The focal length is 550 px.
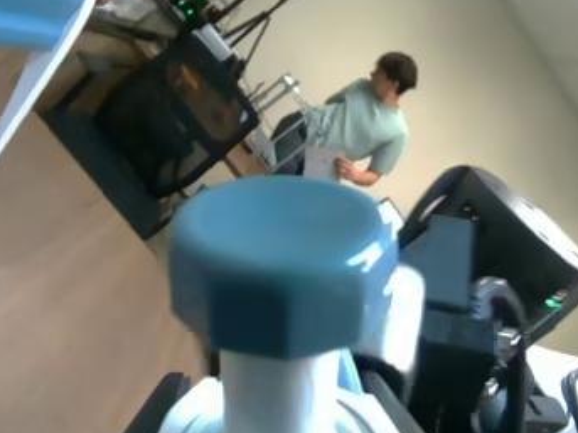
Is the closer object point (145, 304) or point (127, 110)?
point (145, 304)

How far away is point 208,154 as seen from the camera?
1857 mm

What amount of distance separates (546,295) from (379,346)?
10.8 centimetres

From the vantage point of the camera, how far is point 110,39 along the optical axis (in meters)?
2.164

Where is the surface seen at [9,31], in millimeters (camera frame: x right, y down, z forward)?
(-228, -151, 427)

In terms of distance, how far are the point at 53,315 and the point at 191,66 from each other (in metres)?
1.347

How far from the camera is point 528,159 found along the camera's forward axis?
4707mm

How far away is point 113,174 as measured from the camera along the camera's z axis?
5.754ft

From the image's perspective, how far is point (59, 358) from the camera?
0.587 meters

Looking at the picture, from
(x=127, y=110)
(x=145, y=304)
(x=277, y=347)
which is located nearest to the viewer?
(x=277, y=347)

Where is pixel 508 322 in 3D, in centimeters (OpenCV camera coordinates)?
(7.4, 3.6, 19.1)

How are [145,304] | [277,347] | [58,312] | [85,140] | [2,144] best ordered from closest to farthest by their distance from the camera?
[277,347]
[2,144]
[58,312]
[145,304]
[85,140]

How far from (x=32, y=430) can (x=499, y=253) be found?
1.533ft

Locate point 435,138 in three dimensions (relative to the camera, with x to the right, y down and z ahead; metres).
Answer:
(1.206, -0.644, 4.601)

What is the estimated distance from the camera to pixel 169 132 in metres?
1.846

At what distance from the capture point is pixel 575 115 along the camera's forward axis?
4687 mm

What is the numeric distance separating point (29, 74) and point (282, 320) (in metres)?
0.553

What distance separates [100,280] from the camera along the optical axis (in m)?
0.757

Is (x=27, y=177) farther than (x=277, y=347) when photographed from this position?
Yes

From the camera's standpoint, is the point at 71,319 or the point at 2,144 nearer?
the point at 2,144

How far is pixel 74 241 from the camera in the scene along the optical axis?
758mm

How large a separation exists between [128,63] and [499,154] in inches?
135.70

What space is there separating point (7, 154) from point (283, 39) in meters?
3.832
